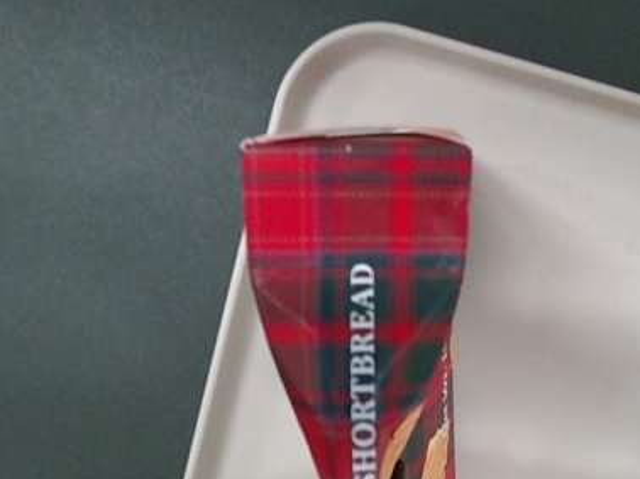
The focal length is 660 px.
[INFO] the surface at x=610, y=176 / the surface at x=341, y=376 distance: 148 millimeters.
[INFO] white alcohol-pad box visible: NO.
